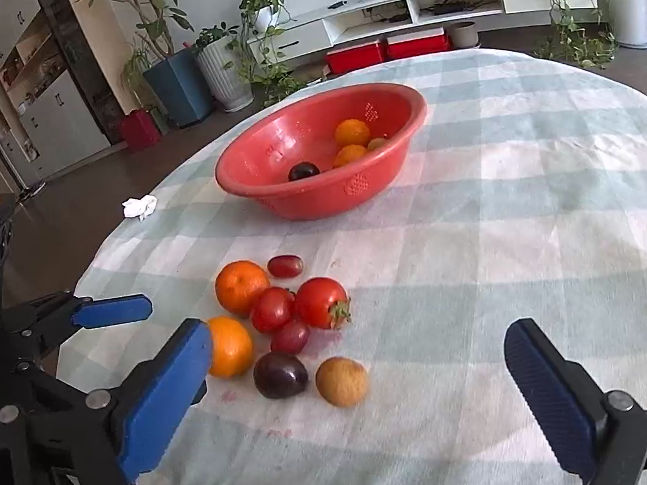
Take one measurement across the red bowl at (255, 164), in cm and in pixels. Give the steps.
Physical span ≈ 16.3 cm
Edge pixels: (230, 193), (425, 115)
Span in the image = √((425 − 230)² + (193 − 115)²) = 210 px
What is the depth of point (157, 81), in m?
2.305
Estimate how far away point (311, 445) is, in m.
0.168
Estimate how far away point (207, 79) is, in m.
2.256
